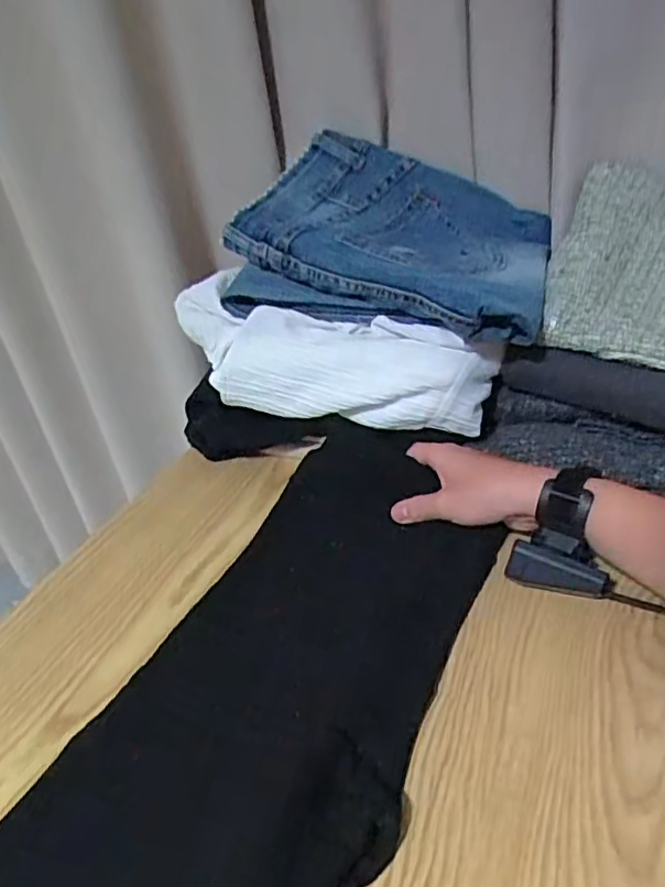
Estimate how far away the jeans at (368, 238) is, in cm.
62.9
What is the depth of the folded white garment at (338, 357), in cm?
61.8
